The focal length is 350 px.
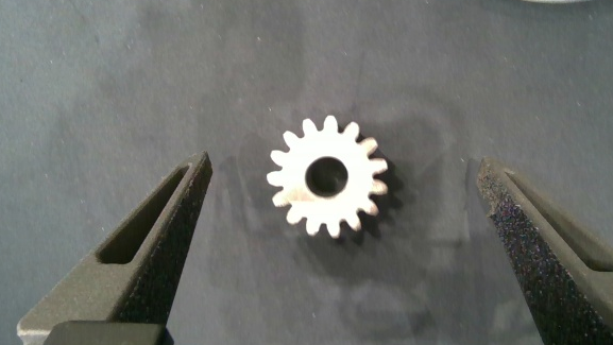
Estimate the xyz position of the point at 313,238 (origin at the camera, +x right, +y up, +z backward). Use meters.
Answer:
(0.003, -0.029, -0.149)

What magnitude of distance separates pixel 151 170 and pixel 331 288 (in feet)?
0.311

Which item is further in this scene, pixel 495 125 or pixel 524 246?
pixel 495 125

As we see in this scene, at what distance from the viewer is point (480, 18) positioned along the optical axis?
13.7 centimetres

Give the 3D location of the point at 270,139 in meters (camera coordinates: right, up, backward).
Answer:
(-0.015, 0.014, -0.147)

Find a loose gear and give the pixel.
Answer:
(328, 183)

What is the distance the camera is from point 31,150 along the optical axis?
0.518 ft

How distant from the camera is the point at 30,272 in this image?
6.41 inches

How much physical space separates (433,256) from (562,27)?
0.106 meters

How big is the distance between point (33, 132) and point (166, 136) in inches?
2.46

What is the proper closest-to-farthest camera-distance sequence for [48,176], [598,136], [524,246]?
[524,246] → [598,136] → [48,176]

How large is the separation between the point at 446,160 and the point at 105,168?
5.85 inches

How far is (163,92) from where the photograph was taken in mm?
150

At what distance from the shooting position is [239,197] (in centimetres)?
15.1

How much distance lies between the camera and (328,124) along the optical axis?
0.121 meters

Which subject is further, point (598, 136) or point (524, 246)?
point (598, 136)

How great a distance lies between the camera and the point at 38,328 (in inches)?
2.49

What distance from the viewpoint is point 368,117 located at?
143 mm
